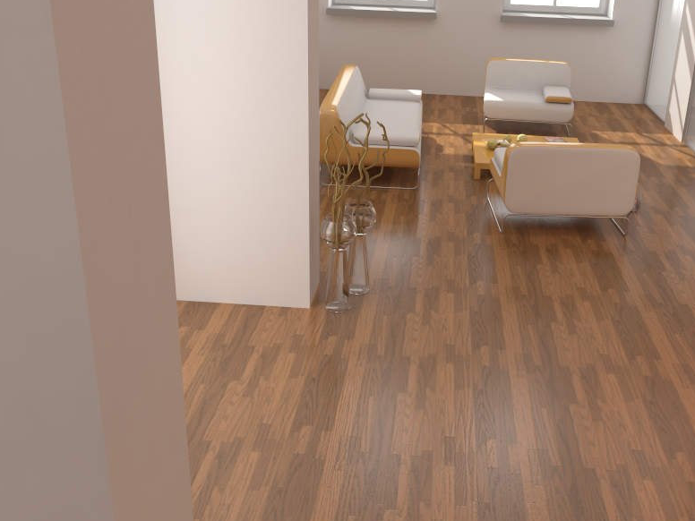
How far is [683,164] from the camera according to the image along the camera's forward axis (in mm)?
7241

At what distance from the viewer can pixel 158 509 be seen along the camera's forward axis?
2.14m

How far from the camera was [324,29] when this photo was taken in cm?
971

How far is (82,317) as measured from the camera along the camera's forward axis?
1.64m

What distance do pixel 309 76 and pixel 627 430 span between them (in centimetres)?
228

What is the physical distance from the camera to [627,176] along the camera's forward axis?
17.5 ft

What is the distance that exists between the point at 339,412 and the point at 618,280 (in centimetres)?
223

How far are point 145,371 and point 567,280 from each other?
346 cm

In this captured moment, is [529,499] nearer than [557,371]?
Yes

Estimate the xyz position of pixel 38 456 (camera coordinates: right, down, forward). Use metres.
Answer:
(-0.68, 0.43, 1.80)

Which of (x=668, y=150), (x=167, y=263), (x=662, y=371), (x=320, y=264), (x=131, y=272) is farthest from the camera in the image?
(x=668, y=150)

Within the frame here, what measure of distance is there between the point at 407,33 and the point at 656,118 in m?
3.12

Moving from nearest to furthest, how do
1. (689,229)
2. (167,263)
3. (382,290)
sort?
(167,263) → (382,290) → (689,229)

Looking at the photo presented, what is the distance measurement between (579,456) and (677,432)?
1.67 ft

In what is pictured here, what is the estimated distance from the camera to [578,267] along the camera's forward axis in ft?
16.7

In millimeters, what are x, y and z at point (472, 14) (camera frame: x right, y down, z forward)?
(1506, -2967, 9422)

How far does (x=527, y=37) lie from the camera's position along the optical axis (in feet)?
31.0

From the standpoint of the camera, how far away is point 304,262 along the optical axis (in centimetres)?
442

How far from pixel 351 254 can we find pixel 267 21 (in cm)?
142

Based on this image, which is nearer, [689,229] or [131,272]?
[131,272]

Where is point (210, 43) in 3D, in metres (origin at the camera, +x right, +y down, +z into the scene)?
(-0.69, -1.09, 3.99)

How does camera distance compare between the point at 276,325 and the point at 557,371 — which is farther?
the point at 276,325

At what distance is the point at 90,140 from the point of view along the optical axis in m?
1.58
